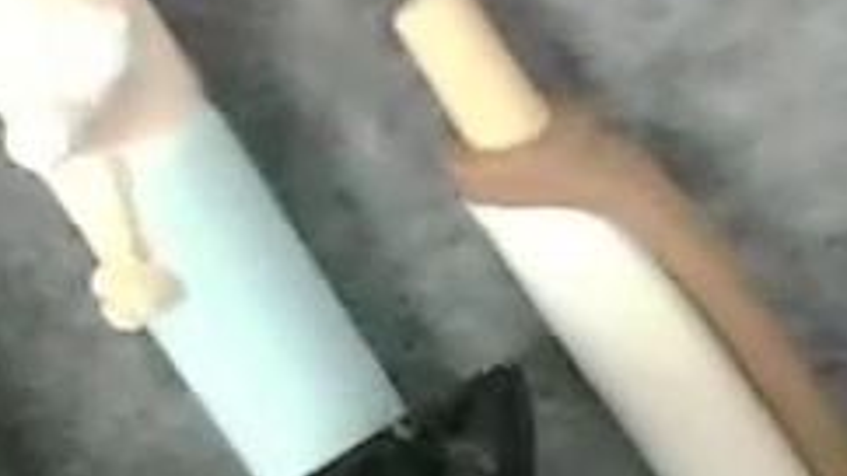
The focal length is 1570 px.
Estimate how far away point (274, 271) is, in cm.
11.6
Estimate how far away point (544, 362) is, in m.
0.124
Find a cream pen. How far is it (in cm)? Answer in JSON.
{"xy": [649, 327], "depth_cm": 11.7}
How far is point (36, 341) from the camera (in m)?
0.121
